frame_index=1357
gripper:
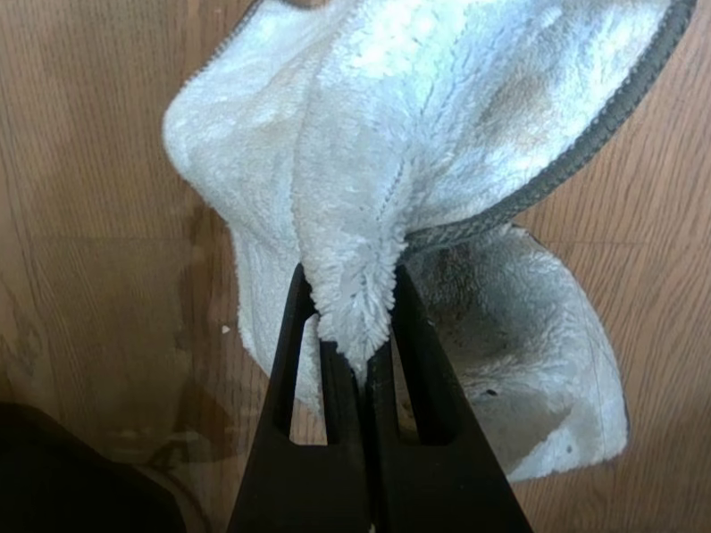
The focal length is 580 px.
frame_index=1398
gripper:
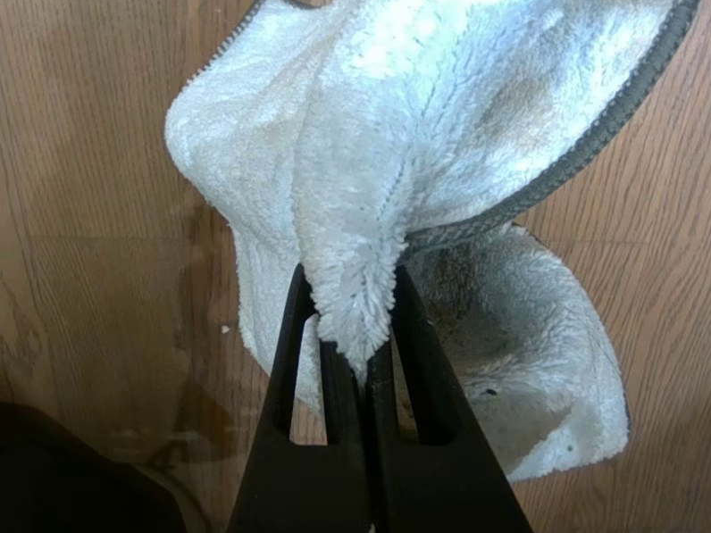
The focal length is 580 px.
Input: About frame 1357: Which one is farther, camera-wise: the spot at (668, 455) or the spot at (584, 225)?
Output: The spot at (668, 455).
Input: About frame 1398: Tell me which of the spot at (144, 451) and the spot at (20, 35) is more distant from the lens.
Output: The spot at (144, 451).
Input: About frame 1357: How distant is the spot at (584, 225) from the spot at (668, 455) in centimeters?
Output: 25.3 centimetres.
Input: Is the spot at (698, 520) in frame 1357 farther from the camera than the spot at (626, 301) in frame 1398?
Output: Yes.
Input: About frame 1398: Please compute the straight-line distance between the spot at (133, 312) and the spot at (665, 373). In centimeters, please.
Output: 46.8 centimetres.
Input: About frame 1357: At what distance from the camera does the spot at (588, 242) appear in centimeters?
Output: 48.5 centimetres.
